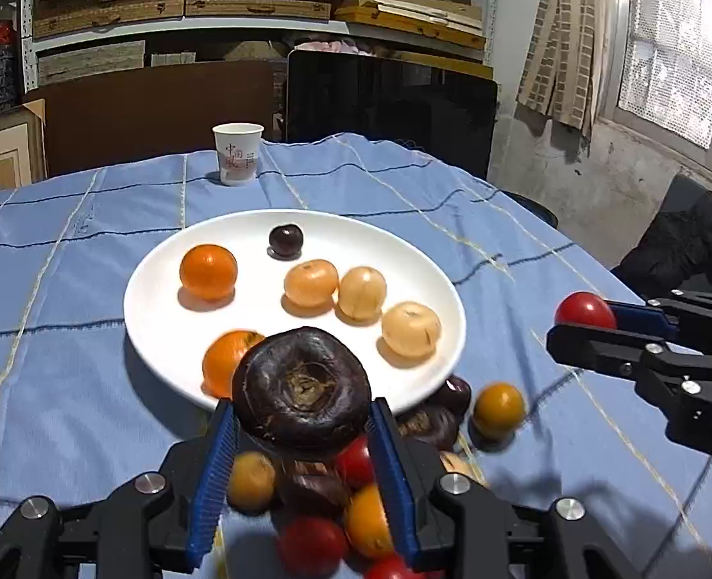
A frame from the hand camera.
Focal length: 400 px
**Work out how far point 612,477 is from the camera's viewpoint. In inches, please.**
8.6 inches

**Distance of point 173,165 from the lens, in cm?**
58.9 centimetres

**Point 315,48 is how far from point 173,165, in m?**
1.012 metres

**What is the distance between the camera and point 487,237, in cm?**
46.6 centimetres

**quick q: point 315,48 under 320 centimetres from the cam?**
yes

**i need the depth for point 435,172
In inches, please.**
26.5 inches

